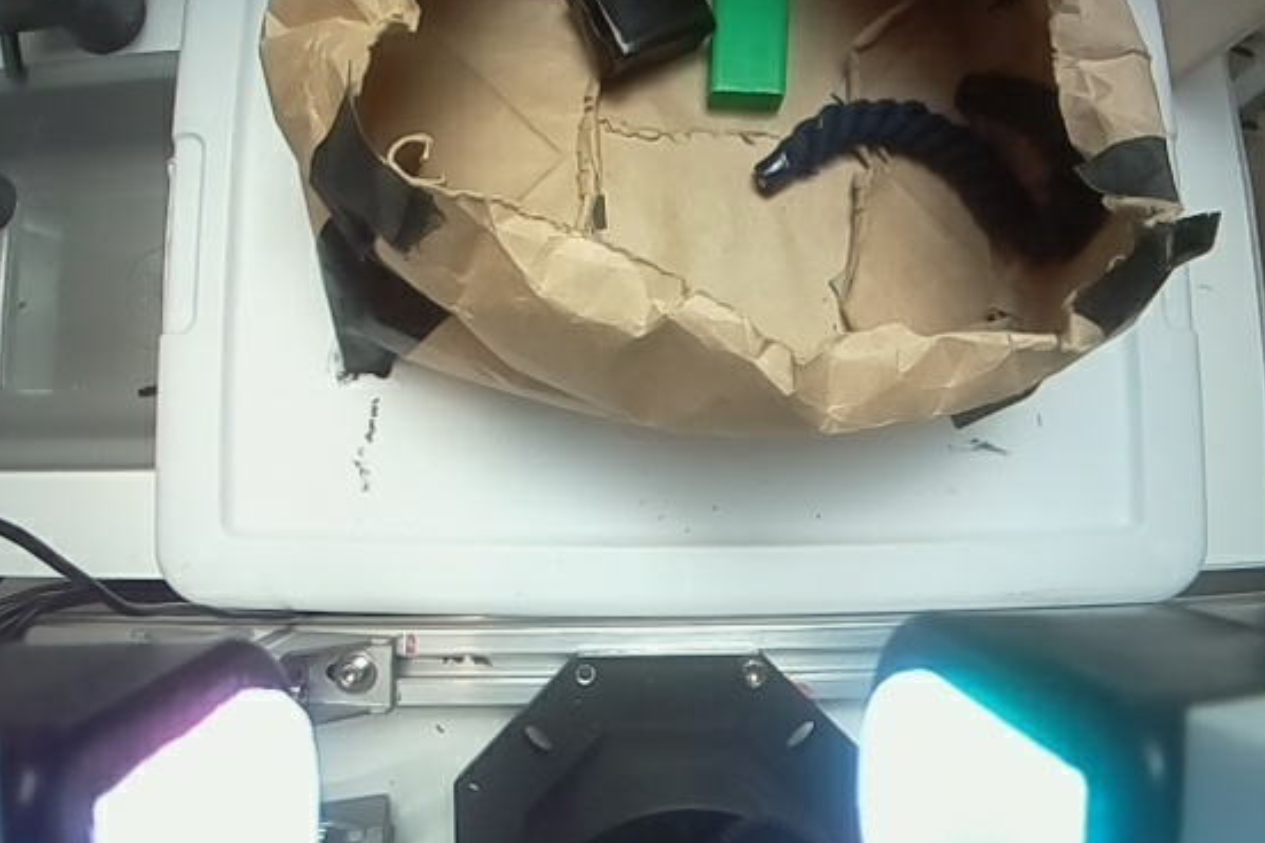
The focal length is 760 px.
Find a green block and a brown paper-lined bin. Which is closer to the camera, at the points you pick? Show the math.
Green block: pixel (750, 21), depth ~ 28.9 cm
Brown paper-lined bin: pixel (558, 282), depth ~ 17.6 cm
Comparison: 17.6 < 28.9
Answer: brown paper-lined bin
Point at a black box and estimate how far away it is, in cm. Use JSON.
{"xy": [642, 3], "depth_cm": 27.8}
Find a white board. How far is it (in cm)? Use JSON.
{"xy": [670, 498], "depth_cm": 28.7}
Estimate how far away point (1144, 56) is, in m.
0.194
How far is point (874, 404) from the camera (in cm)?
17.8
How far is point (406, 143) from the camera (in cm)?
16.6
